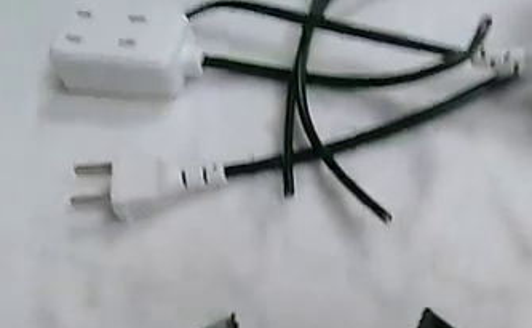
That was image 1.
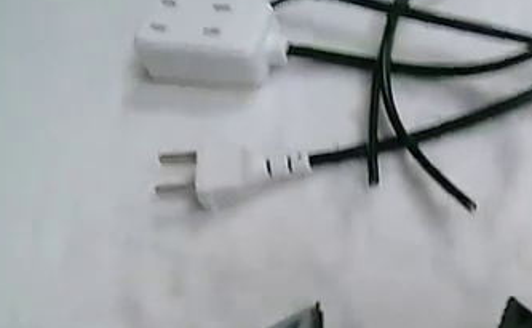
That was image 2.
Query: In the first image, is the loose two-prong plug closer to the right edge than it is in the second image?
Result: No.
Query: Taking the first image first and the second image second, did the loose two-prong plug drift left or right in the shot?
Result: Right.
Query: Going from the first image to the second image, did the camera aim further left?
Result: Yes.
